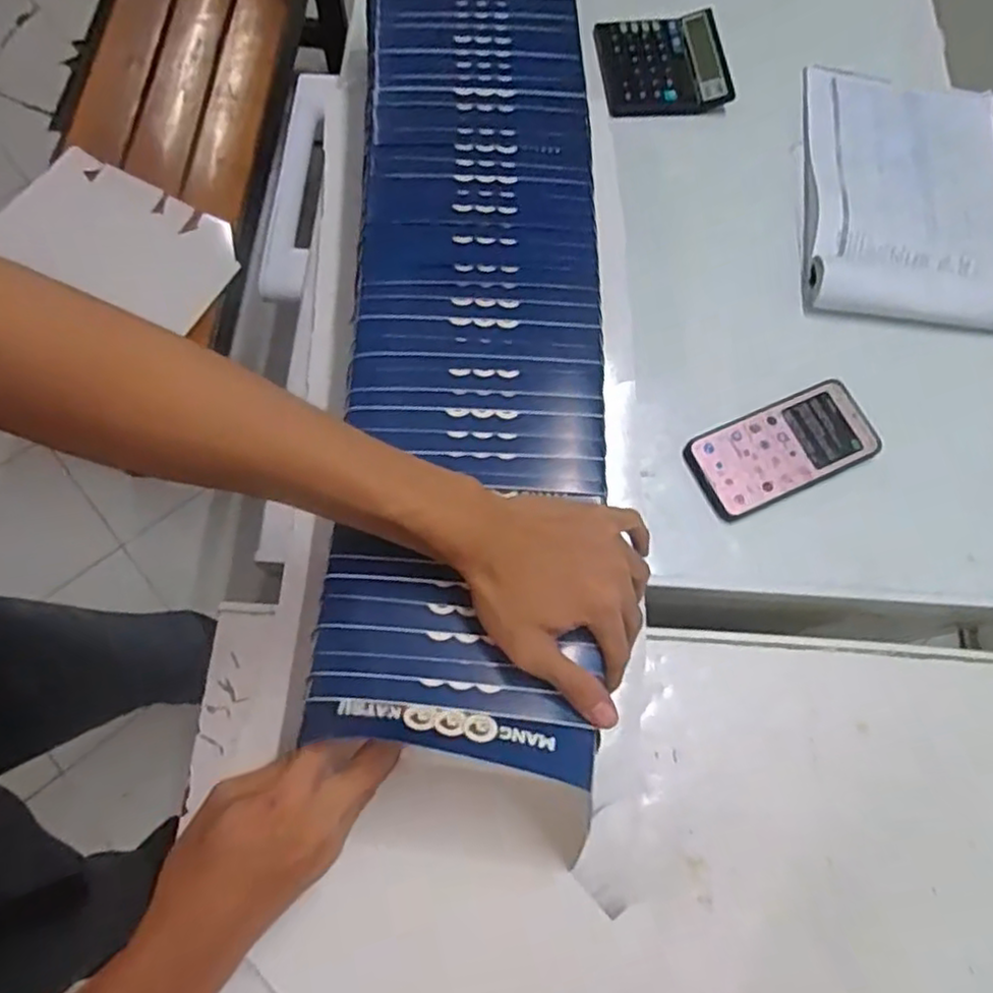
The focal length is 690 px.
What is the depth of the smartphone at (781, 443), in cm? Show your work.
Edges: (698, 486), (862, 410)
Actual size across the line of sight: about 15.7 cm
Size in pixels = sqrt((862 - 698)^2 + (486 - 410)^2) = 181 px
Depth = focal length * actual size / size in pixels = 690 * 15.7 / 181 = 59.9 cm
